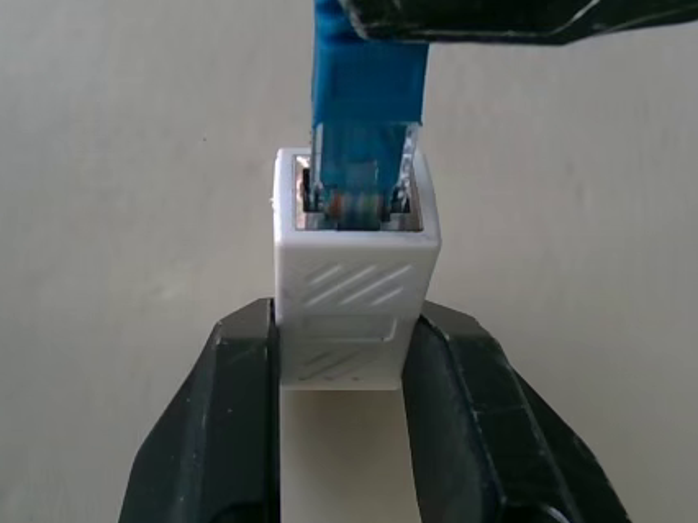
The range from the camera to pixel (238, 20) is 5 inches.
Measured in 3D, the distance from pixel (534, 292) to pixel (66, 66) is 4 inches.
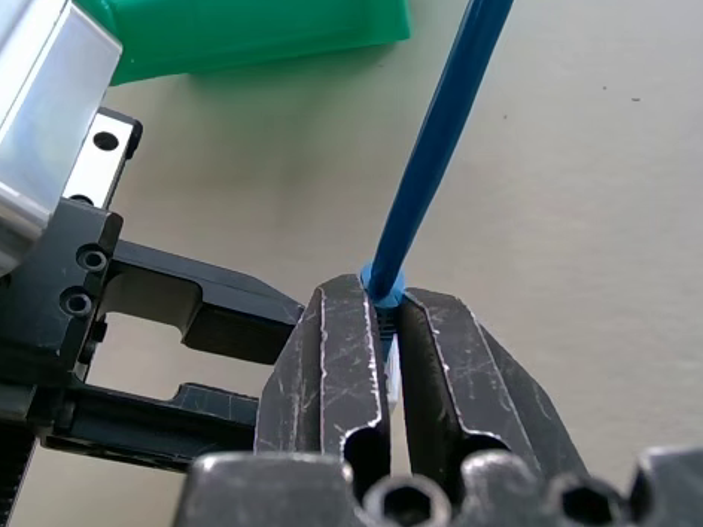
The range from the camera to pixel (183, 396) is 5 inches.
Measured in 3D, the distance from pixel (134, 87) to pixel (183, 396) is 7 inches.
